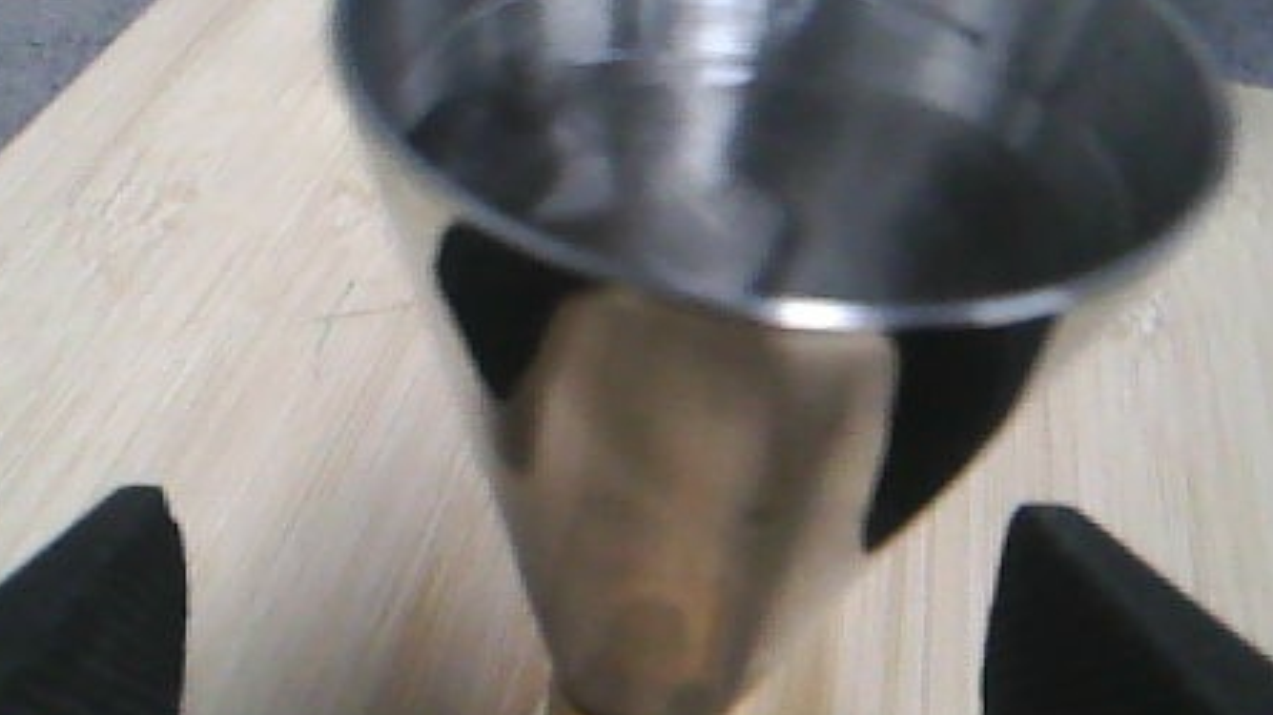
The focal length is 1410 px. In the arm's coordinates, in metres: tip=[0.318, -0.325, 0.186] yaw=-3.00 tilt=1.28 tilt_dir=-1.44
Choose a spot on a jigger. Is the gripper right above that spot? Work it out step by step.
Jigger: at (770, 135)
Going straight down, the gripper lands at: (591, 628)
Offset right in the picture ≈ 0.015 m
Offset up in the picture ≈ 0.032 m
Picture right, in the arm's axes = (cos(yaw), sin(yaw)) = (cos(-3.00), sin(-3.00)) = (-0.990, -0.141)
Picture up, in the arm's axes = (-sin(yaw), cos(yaw)) = (0.141, -0.990)
Move = offset right × picture right + offset up × picture up = 0.015 × (-0.990, -0.141) + 0.032 × (0.141, -0.990) = (-0.010, -0.034) m
Target = tip + move = (0.318, -0.325) + (-0.010, -0.034) = (0.308, -0.359) m
Distance to move = √((-0.010)² + (-0.034)²) = 0.035 m
Lined up (within 0.02 m)? 0.035 ≥ 0.02, so no
